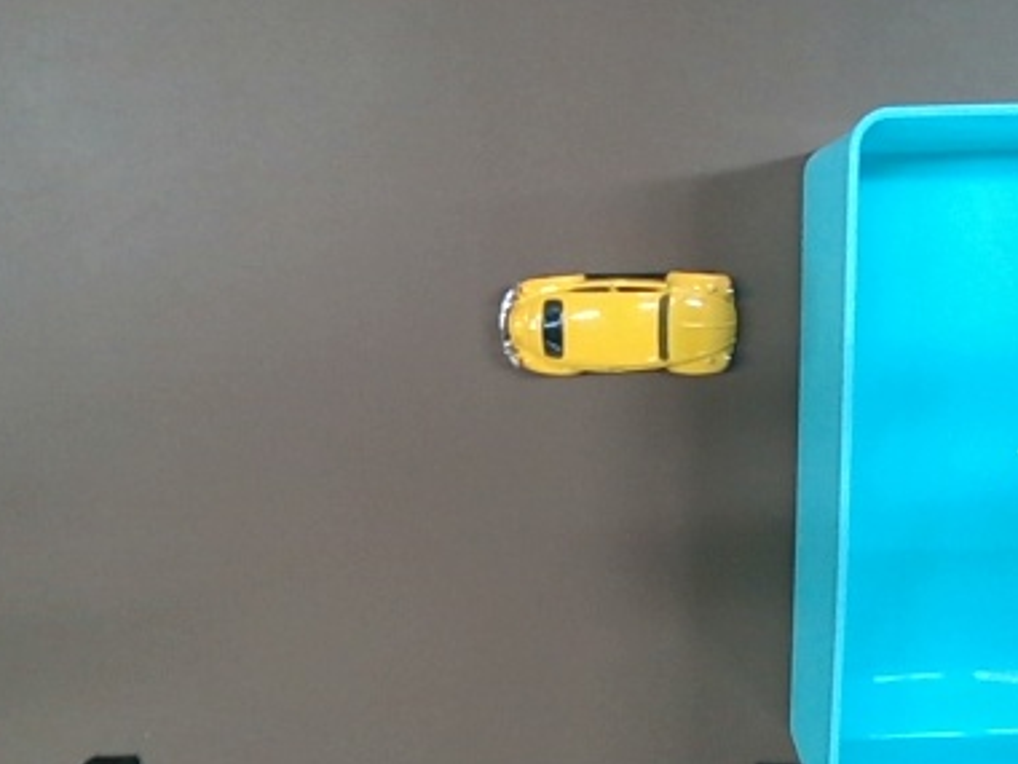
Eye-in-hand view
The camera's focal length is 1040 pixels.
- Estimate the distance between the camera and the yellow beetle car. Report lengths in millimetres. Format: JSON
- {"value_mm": 464}
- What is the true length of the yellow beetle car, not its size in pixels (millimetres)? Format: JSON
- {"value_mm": 107}
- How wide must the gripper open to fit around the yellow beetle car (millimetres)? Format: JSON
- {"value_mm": 43}
